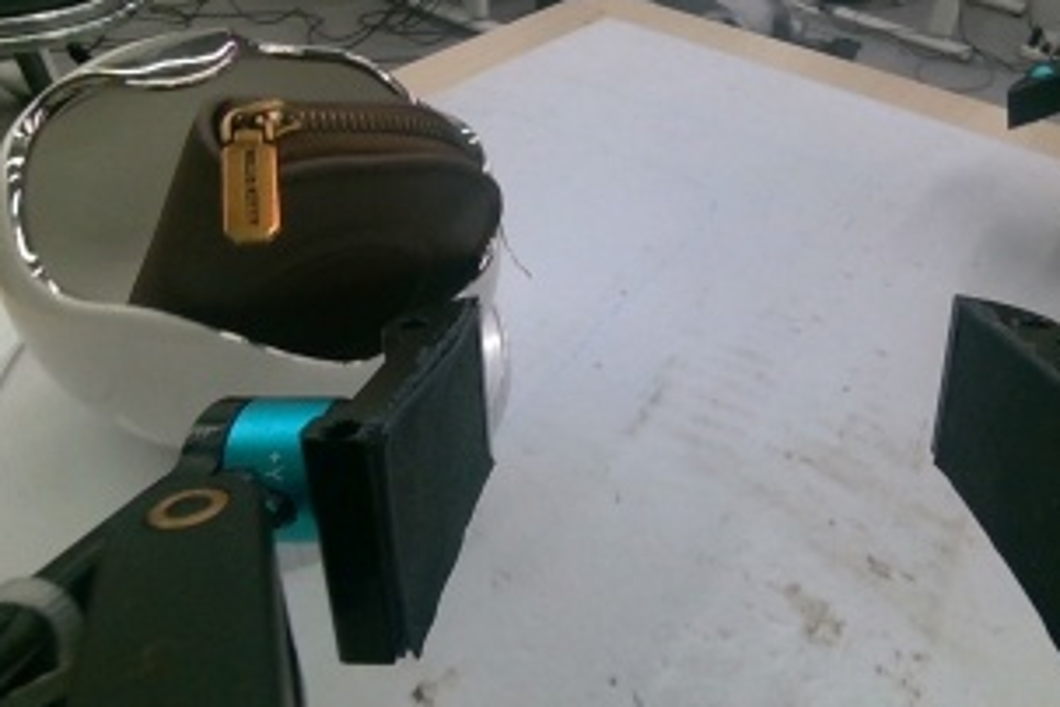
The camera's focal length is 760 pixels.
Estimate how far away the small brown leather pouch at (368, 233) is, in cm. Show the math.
True size: about 8.0 cm
Edges: (178, 172), (481, 269)
Apparent size = sqrt((481 - 178)^2 + (269 - 172)^2) = 318 px
Depth = focal length * true size / apparent size = 760 * 8.0 / 318 = 19.1 cm
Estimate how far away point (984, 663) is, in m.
0.23
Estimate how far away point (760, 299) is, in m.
0.35
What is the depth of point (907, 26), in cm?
256.4
